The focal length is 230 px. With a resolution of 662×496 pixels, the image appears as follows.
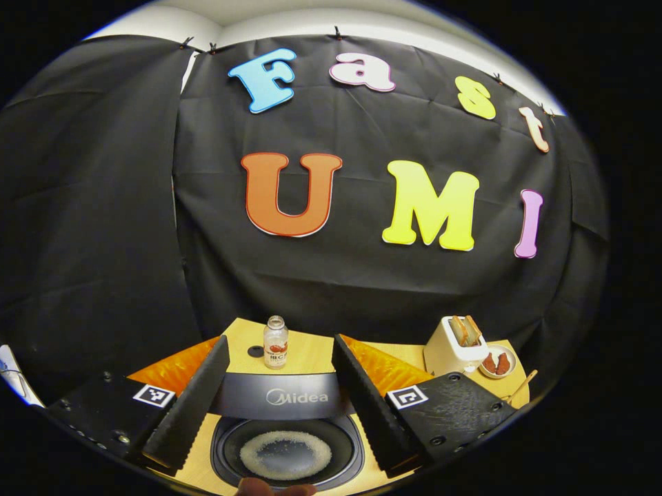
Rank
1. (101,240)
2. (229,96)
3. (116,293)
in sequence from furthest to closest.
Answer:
(229,96) → (116,293) → (101,240)

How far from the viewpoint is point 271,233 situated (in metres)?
0.670

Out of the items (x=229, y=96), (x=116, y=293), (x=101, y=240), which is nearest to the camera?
(x=101, y=240)

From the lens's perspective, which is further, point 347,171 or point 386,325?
point 386,325

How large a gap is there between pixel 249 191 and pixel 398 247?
507 millimetres

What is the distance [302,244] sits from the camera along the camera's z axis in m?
0.676

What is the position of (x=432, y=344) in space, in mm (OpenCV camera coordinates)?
(314, 312, 545)

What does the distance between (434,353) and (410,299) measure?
0.754 ft

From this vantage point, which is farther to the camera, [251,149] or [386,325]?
[386,325]

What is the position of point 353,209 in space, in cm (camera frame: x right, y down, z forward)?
(7.0, -13.1, 64.8)

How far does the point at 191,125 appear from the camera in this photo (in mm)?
539

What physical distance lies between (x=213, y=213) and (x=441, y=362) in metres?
0.851

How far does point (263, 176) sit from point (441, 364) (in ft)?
2.610

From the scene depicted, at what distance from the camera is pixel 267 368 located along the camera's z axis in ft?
1.589

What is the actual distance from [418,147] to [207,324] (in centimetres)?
111.6

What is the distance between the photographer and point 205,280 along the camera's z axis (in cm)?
73.6

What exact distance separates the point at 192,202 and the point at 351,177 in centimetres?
53.0

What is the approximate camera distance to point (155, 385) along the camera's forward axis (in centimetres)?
5.7

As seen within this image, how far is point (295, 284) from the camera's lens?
2.259 feet

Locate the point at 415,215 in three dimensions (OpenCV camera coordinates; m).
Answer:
(0.266, -0.113, 0.644)

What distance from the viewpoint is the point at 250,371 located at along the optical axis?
45.7cm

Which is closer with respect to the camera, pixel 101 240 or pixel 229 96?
pixel 101 240

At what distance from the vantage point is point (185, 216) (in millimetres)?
644
